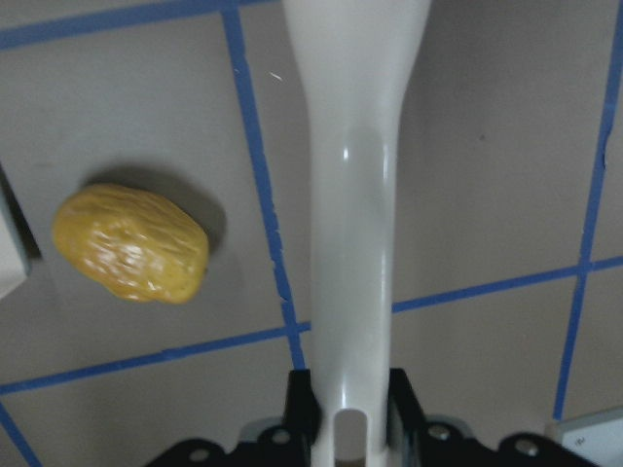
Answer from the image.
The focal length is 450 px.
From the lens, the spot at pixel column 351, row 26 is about 0.106 meters away.
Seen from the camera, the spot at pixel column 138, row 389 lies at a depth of 0.361 meters.
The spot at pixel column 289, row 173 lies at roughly 0.298 meters from the camera.
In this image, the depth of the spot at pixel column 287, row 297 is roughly 0.341 meters.
